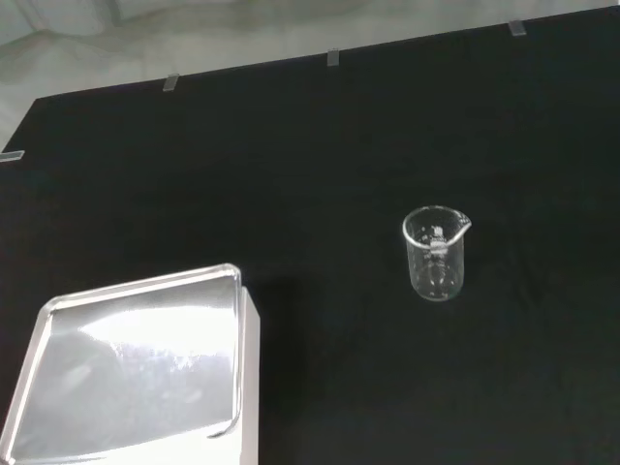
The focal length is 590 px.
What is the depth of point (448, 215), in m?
0.537
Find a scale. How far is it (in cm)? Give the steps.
Position in the image: (136, 374)
Opposite edges: (22, 364), (244, 364)
Apparent span = 244 - 22 = 222 px
Physical span ≈ 19.1 cm
Depth = focal length · physical span / apparent span = 590 · 19.1 / 222 = 50.8 cm
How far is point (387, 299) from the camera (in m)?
0.570
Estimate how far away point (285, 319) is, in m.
0.577
